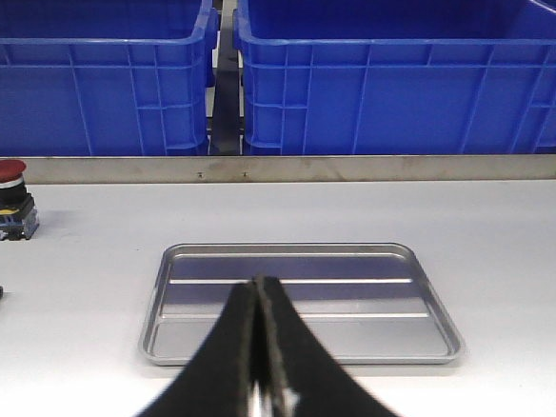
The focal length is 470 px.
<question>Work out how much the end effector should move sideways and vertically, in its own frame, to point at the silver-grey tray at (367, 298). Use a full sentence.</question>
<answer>In the gripper's frame, pointing the fingers straight at the silver-grey tray at (367, 298) calls for a shift of 9.5 cm right and 15.7 cm down.</answer>
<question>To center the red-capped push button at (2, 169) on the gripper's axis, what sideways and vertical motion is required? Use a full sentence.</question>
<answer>Aligning the claw with the red-capped push button at (2, 169) in the gripper's frame takes 24.3 cm left and 7.3 cm down.</answer>
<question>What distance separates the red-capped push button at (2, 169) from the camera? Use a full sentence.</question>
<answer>Measured from the camera, the red-capped push button at (2, 169) is 45.5 cm away.</answer>
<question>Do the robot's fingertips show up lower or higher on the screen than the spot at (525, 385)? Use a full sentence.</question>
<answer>In the picture, the robot's fingertips appear higher than the spot at (525, 385).</answer>
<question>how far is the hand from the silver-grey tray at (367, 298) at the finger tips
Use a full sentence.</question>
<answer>From the fingertips, the distance to the silver-grey tray comes to 30.5 cm.</answer>
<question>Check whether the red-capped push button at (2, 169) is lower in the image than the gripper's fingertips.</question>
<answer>No.</answer>
